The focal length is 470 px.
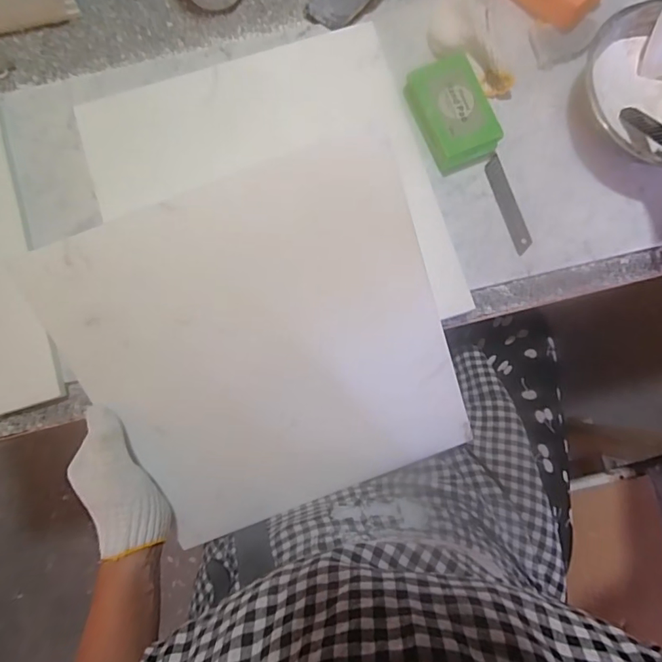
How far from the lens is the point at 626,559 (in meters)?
0.54

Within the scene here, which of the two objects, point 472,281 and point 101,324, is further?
point 472,281

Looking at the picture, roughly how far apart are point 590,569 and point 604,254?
0.37 meters

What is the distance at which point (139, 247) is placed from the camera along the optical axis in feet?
1.18

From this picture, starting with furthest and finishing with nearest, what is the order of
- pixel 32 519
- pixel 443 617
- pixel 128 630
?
pixel 32 519, pixel 128 630, pixel 443 617

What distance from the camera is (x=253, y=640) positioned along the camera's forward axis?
0.791ft

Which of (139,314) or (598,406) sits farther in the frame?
(598,406)

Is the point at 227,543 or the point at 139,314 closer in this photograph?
the point at 139,314

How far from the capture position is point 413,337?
0.42 meters

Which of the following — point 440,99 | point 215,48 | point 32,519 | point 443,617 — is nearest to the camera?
point 443,617

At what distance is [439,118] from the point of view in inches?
17.00

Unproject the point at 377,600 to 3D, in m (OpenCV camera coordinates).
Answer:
(0.023, 0.135, 0.234)

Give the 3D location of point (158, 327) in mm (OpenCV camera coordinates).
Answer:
(-139, -3, 376)

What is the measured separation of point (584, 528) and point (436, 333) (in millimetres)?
341

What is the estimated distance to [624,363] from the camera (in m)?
1.23

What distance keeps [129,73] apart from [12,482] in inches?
44.72

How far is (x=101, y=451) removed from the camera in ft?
1.26

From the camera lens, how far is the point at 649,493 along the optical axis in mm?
553

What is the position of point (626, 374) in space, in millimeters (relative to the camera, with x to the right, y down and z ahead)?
(784, 116, 1238)

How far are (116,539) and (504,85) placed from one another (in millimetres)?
534

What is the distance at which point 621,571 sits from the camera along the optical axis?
1.775 feet

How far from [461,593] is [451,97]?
1.328 feet

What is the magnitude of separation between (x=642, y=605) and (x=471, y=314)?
403 mm
